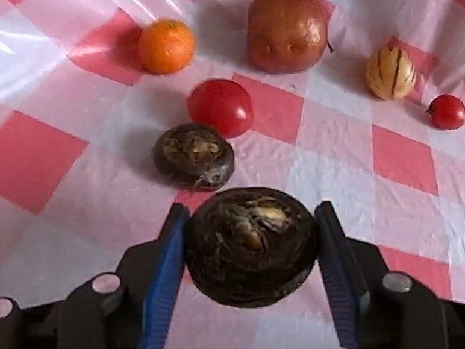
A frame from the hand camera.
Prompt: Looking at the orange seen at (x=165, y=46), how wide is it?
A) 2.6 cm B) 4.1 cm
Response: B)

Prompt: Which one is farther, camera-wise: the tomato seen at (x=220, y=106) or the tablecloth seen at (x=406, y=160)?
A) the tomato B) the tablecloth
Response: B)

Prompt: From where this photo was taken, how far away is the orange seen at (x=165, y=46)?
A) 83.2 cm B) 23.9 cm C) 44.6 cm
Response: B)

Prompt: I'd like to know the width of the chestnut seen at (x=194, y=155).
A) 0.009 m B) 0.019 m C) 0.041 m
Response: C)

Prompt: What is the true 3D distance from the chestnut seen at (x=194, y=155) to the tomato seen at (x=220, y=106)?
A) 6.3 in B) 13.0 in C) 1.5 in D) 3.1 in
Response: C)

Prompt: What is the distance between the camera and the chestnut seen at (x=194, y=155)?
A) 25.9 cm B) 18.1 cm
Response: B)

